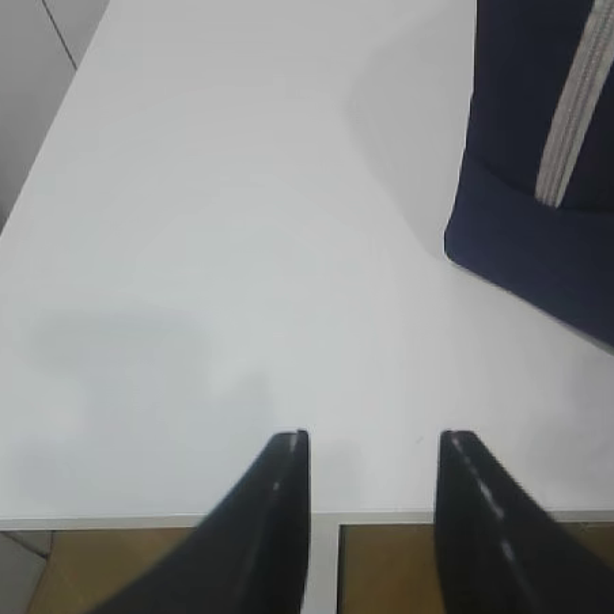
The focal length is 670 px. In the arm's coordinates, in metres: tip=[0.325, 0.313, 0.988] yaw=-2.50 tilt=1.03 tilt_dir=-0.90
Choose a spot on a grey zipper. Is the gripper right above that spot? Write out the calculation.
Grey zipper: at (599, 61)
Going straight down, the gripper lands: below the picture
Offset right in the picture ≈ 0.075 m
Offset up in the picture ≈ 0.156 m
Picture right, in the arm's axes = (cos(yaw), sin(yaw)) = (cos(-2.50), sin(-2.50)) = (-0.801, -0.598)
Picture up, in the arm's axes = (-sin(yaw), cos(yaw)) = (0.598, -0.801)
Move = offset right · picture right + offset up · picture up = 0.075 · (-0.801, -0.598) + 0.156 · (0.598, -0.801) = (0.033, -0.170) m
Goal = tip + move = (0.325, 0.313) + (0.033, -0.170) = (0.358, 0.143) m
Length of the move = √(0.033² + (-0.170)²) = 0.173 m
Lined up (within 0.02 m)? 0.173 ≥ 0.02, so no
